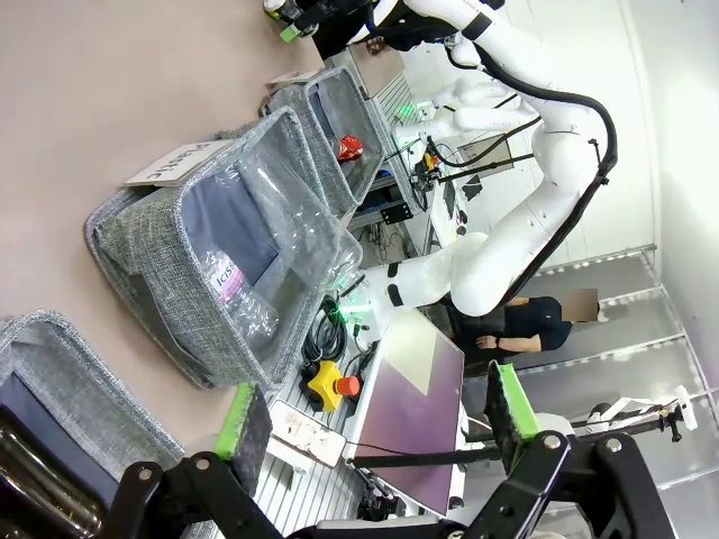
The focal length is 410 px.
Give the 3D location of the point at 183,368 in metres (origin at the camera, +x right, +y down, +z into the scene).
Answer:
(-0.180, 0.095, 0.383)

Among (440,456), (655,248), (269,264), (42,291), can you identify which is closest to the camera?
(42,291)

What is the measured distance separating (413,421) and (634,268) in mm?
3387

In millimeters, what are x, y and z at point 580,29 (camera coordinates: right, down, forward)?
(1562, -1742, 2216)

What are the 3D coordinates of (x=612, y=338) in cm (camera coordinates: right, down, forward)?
(207.5, 51.7, 287.5)

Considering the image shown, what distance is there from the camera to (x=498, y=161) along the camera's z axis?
7.667 ft

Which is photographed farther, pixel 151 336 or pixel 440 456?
pixel 440 456

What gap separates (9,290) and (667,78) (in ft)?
10.45

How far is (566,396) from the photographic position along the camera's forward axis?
106.27 inches

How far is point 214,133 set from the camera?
1.656ft

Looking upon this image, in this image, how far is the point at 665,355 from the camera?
2.49 m

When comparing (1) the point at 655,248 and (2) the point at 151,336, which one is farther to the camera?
(1) the point at 655,248

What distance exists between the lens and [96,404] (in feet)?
0.89

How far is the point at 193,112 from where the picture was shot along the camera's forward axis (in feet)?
1.55

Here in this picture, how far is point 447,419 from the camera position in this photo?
1.17 metres

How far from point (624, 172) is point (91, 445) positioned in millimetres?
3701

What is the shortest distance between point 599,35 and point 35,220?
322.6cm

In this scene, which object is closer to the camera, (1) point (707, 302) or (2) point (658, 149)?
(1) point (707, 302)

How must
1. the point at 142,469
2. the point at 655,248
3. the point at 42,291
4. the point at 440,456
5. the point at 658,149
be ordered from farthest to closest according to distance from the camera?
the point at 655,248
the point at 658,149
the point at 440,456
the point at 42,291
the point at 142,469

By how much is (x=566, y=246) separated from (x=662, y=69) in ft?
6.37

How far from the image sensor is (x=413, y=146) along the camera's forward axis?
196.2 cm

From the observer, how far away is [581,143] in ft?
2.00

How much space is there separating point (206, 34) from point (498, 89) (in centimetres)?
162.7
